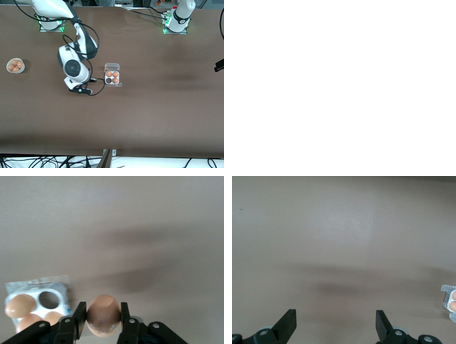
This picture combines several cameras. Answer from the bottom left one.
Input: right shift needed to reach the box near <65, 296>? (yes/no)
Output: No
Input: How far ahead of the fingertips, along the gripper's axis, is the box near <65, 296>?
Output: Something like 0.10 m.
